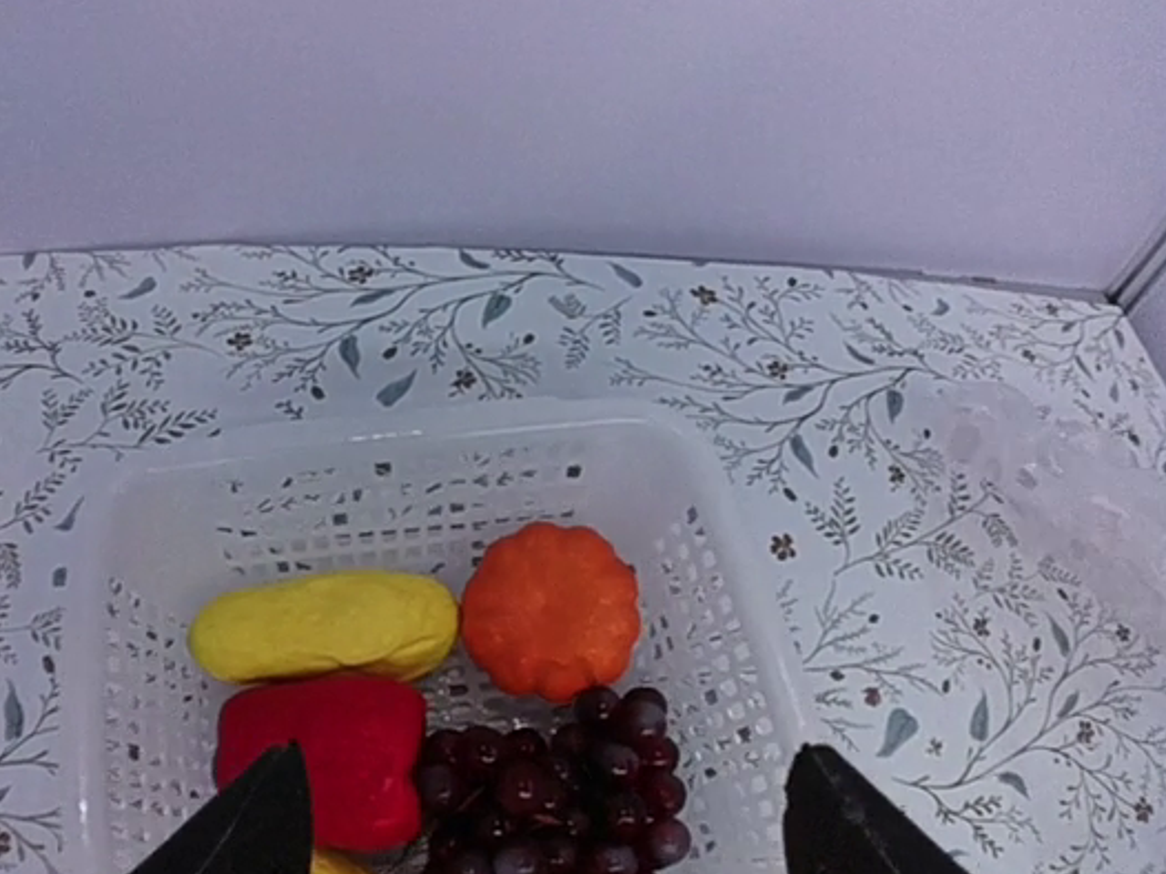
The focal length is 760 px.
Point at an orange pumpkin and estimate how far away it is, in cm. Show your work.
Location: (550, 624)
Opposite edges: (465, 599), (640, 625)
Span in pixels = √((640 − 465)² + (625 − 599)²) = 177 px
Actual span ≈ 7.6 cm
Depth = focal length × actual span / span in pixels = 760 × 7.6 / 177 = 32.6 cm
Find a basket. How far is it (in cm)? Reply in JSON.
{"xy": [413, 491], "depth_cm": 31.3}
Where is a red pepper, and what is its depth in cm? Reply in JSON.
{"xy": [355, 724], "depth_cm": 25.8}
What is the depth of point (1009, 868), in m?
0.309
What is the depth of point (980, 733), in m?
0.357
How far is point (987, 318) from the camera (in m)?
0.568
